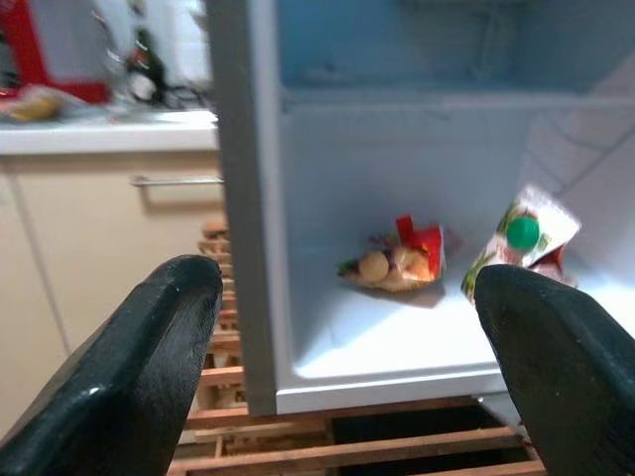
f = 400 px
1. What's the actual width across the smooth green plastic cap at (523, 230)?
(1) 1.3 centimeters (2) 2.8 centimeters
(2)
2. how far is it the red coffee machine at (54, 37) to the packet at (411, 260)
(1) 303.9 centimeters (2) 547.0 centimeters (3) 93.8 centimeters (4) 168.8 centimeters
(3)
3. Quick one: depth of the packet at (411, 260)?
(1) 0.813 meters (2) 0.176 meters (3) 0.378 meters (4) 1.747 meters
(3)
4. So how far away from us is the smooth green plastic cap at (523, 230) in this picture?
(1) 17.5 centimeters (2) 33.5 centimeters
(2)
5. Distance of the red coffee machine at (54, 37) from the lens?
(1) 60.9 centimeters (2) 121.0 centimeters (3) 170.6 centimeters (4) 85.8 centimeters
(4)
